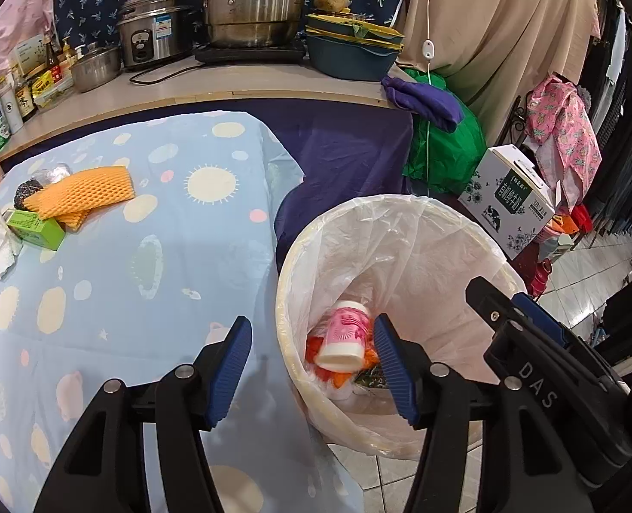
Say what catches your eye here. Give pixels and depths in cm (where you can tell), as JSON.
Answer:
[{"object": "clear bag", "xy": [396, 246]}, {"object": "green carton", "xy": [38, 228]}, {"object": "dark ball", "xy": [26, 192]}, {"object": "rice cooker", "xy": [155, 35]}, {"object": "blue spotted table", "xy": [138, 271], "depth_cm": 21.0}]

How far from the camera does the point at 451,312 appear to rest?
1.012ft

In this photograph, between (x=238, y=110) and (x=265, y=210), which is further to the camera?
(x=238, y=110)

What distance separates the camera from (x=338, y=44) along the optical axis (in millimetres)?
414

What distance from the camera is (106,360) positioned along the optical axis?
15.7cm

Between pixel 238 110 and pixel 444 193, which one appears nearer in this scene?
pixel 238 110

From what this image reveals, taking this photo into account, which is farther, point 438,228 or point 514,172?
point 514,172

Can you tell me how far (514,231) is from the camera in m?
0.61

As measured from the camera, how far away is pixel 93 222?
0.23 metres

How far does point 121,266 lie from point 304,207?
0.62 metres

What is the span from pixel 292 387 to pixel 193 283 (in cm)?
12.3

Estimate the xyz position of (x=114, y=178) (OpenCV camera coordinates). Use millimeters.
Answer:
(-243, -93, 241)

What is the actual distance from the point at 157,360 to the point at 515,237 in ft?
2.75

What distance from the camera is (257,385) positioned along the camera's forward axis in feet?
0.59

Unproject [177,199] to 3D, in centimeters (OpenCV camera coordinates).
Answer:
(-15.7, -6.4, 26.7)

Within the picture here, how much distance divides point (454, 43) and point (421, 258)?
33.48 inches

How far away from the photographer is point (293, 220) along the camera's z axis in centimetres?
80.9

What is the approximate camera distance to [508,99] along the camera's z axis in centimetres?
68.3
